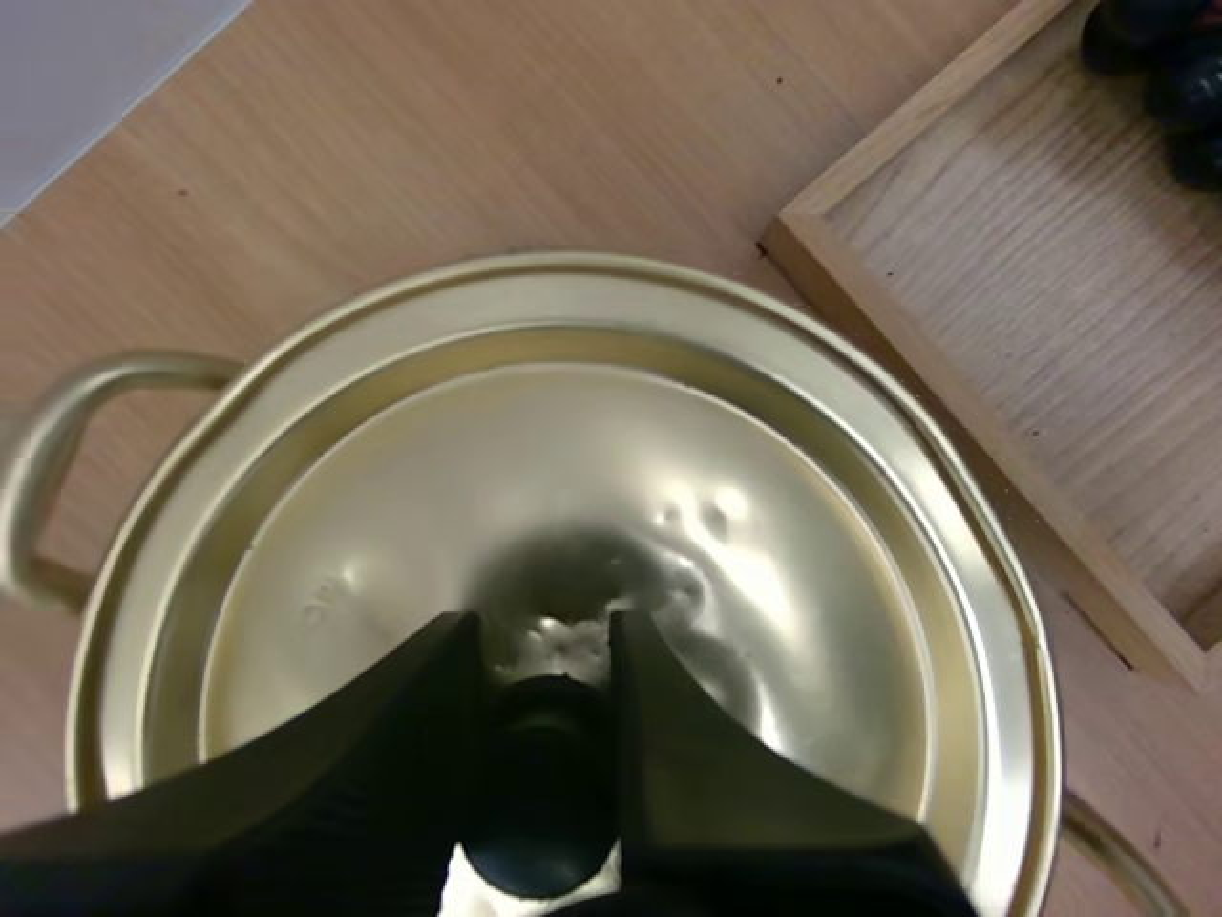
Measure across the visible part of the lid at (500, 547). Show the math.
Actual size ≈ 16.3 cm
Endpoints: (139, 503), (1033, 613)
Size in pixels = √((1033 − 139)² + (613 − 503)²) = 901 px
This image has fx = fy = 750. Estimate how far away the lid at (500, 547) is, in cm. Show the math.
Distance = focal length × actual size / size in pixels = 750 × 16.3 / 901 = 13.6 cm
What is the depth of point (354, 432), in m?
0.139
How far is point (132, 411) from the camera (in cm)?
20.9
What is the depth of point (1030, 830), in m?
0.132
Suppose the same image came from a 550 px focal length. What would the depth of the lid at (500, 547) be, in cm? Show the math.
Distance = focal length × actual size / size in pixels = 550 × 16.3 / 901 = 10.0 cm
